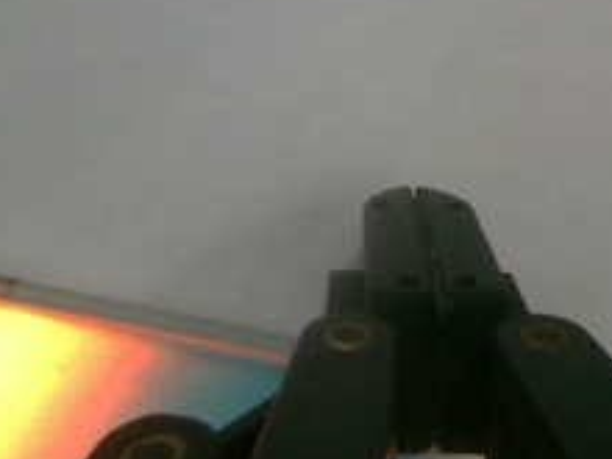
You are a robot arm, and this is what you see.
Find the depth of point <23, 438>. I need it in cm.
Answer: The distance between the lens and point <23, 438> is 9.6 cm.
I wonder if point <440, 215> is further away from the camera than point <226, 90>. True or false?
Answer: false
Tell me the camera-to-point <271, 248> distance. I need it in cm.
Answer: Measured from the camera, point <271, 248> is 11.1 cm away.
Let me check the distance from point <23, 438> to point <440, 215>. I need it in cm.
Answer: The distance from point <23, 438> to point <440, 215> is 7.1 cm.
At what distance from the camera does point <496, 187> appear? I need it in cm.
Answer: Seen from the camera, point <496, 187> lies at a depth of 12.3 cm.
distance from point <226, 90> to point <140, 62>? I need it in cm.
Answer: The segment joining point <226, 90> and point <140, 62> has a length of 1.7 cm.
